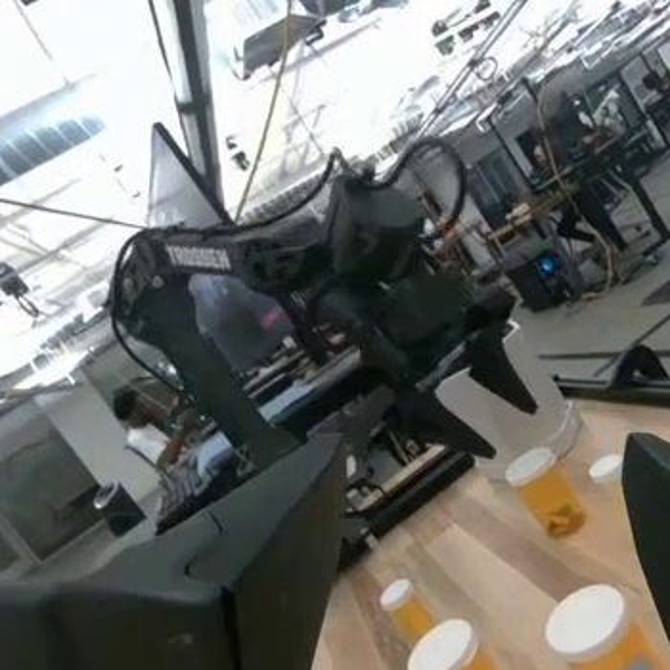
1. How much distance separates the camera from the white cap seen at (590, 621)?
12 inches
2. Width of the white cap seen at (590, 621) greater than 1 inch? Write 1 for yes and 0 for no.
1
